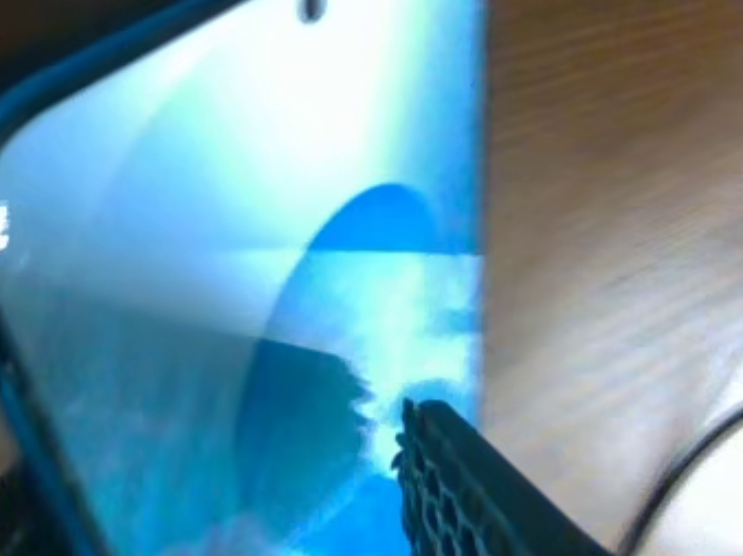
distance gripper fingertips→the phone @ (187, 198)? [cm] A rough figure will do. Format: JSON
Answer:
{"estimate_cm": 4}
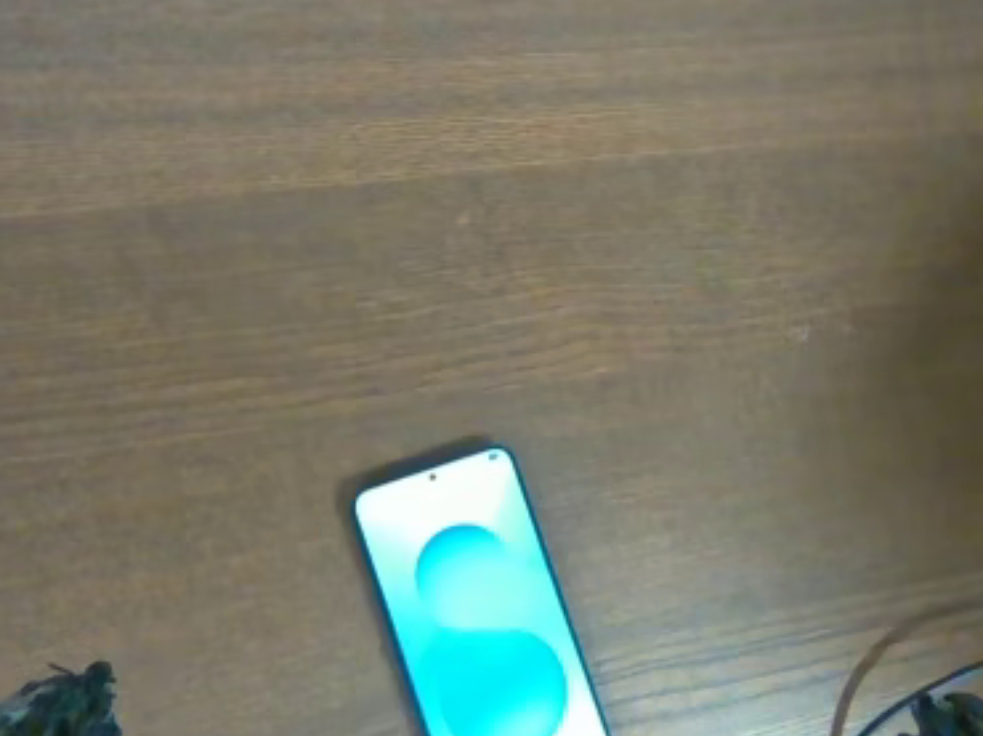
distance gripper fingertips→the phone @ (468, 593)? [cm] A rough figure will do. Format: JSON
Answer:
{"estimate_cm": 28}
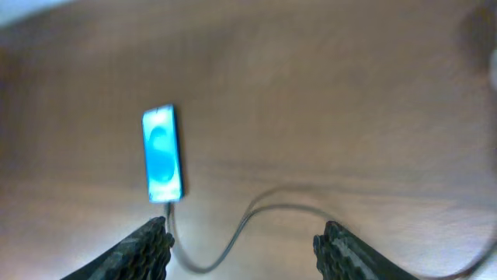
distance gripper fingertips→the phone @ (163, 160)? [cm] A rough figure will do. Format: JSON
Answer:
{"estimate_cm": 37}
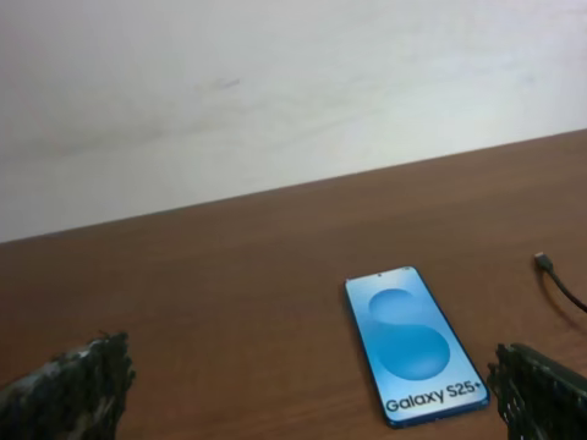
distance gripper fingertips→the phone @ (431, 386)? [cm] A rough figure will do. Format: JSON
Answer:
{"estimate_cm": 22}
